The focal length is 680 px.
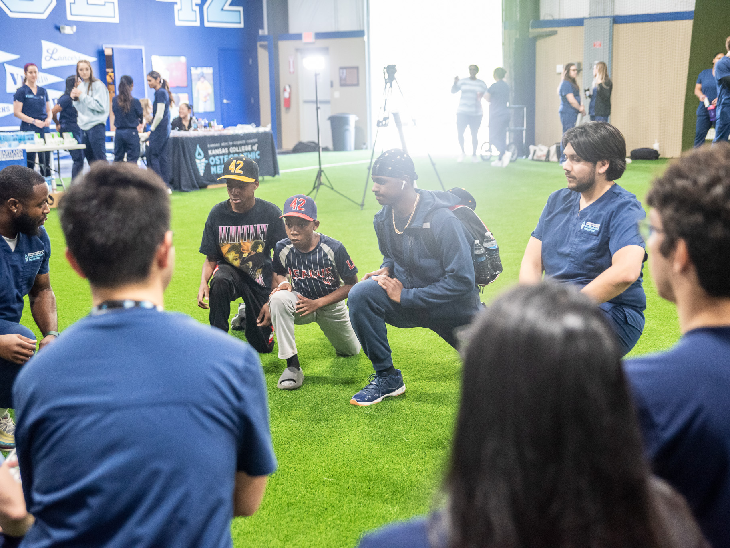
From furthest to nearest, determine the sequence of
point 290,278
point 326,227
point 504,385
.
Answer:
point 326,227, point 290,278, point 504,385

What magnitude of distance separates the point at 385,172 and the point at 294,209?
0.55 meters

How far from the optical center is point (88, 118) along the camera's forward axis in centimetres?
949

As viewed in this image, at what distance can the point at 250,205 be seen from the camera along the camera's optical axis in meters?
4.07

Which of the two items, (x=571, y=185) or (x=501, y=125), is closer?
(x=571, y=185)

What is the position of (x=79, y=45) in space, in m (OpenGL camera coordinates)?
(-5.93, 4.75, -14.39)

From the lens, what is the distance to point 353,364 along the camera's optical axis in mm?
3984

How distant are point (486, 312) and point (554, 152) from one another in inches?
531

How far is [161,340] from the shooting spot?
1181 millimetres

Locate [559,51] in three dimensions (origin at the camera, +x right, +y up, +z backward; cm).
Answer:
(407, 466, -1426)

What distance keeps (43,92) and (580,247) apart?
32.7 feet

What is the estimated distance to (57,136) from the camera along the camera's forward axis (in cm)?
998

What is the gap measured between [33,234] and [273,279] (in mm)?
1382

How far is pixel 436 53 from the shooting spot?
56.6 feet

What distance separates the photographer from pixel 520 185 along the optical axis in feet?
33.5

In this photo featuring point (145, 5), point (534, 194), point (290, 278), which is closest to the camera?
point (290, 278)

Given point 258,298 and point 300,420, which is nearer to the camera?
point 300,420

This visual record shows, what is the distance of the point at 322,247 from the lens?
3752mm

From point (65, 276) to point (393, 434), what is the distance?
157 inches

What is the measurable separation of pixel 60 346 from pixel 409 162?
2.45 metres

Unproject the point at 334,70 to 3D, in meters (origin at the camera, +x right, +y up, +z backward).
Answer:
(-0.82, 5.51, -18.61)

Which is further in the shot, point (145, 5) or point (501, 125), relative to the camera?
point (145, 5)

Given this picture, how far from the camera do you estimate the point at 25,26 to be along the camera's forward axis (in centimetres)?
1351
